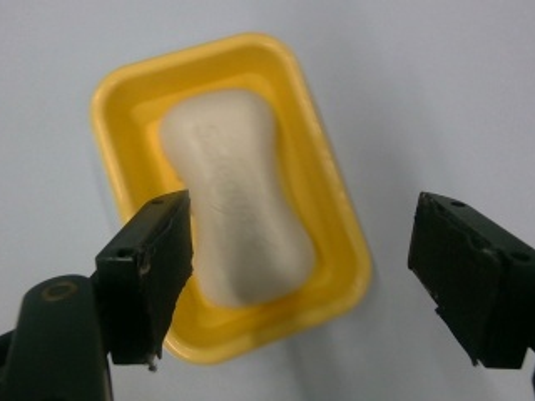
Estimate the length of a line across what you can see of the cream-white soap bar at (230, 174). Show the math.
Actual span ≈ 8.7 cm
Edge pixels: (210, 94), (264, 301)
Span in the image = √((264 - 210)² + (301 - 94)²) = 214 px
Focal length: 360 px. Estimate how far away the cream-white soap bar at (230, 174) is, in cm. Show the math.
Distance from the camera = focal length · actual span / span in the image = 360 · 8.7 / 214 = 14.6 cm
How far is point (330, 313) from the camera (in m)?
0.147
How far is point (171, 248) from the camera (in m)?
0.087
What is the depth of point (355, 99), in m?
0.198
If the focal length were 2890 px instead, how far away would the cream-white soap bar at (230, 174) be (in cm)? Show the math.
Distance from the camera = focal length · actual span / span in the image = 2890 · 8.7 / 214 = 117.5 cm
